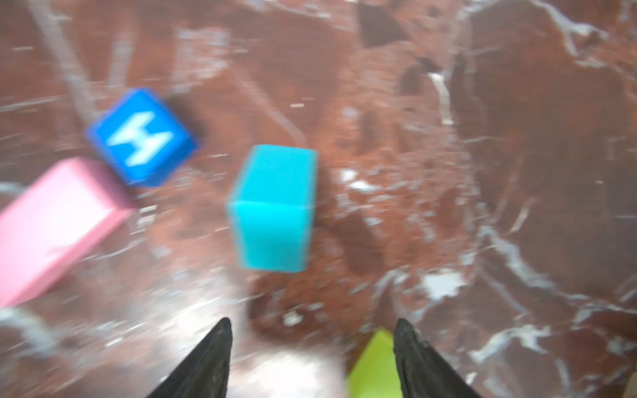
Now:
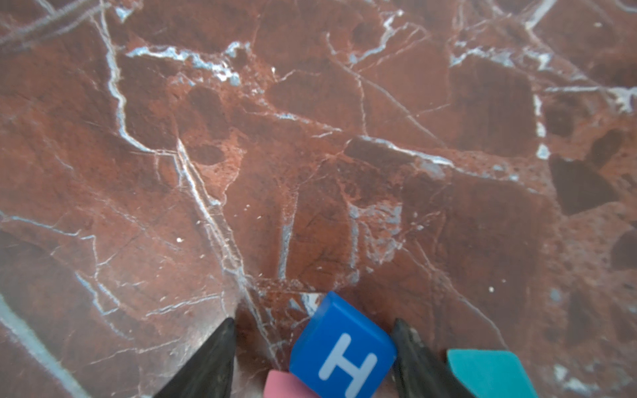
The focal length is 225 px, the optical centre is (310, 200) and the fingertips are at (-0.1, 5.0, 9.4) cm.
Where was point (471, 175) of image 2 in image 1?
[288, 10]
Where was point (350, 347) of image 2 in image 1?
[145, 124]
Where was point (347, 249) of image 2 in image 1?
[176, 65]
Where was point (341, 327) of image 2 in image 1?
[140, 108]
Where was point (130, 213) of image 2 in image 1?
out of view
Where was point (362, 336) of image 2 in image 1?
[160, 118]
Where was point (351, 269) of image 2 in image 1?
[178, 82]
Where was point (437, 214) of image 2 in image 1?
[258, 40]
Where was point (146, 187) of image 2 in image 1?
out of view
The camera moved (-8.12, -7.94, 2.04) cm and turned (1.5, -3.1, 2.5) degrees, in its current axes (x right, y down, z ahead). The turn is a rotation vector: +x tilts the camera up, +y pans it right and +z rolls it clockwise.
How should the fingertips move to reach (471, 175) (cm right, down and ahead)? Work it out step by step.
Same point in image 1: (288, 10)
Lens distortion: small
With the camera's turn undone = (288, 10) rotated by (-1.5, 3.1, -2.5) degrees = (293, 22)
Parallax in x = 293 - 471 = -178 px
Pixels from centre = 293 - 310 = -17 px
Depth = (focal length × move right - pixels from centre × move ahead) / parallax = (225 × (-8.12) - (-17) × 2.04) / (-178) = (-1827 - (-34.68)) / (-178) = -1792.32 / (-178) = 10.1 cm
Right of the camera = (x - centre x) × depth / focal length = (471 - 310) × 10.1 / 225 = 7.2 cm
Down from the camera = (y - centre y) × depth / focal length = (175 - 200) × 10.1 / 225 = -1.1 cm
From the fingertips = (right, down, depth) - fingertips = (7.2, -1.1, 10.1) - (-0.1, 5.0, 9.4) = (7.3, -6.1, 0.7) cm
Between the fingers? no
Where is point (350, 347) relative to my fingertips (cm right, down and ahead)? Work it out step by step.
Same point in image 1: (145, 124)
Lens distortion: small
With the camera's turn undone = (145, 124) rotated by (-1.5, 3.1, -2.5) degrees = (161, 140)
Parallax in y = 140 - 347 = -207 px
Pixels from centre = 140 - 200 = -60 px
Depth = (focal length × move down - pixels from centre × move ahead) / parallax = (225 × (-7.94) - (-60) × 2.04) / (-207) = (-1786.5 - (-122.4)) / (-207) = -1664.1 / (-207) = 8.0 cm
Right of the camera ≈ 1.5 cm
Down from the camera ≈ 4.9 cm
From the fingertips = (right, down, depth) - fingertips = (1.5, 4.9, 8.0) - (-0.1, 5.0, 9.4) = (1.6, -0.1, -1.4) cm
Between the fingers? yes
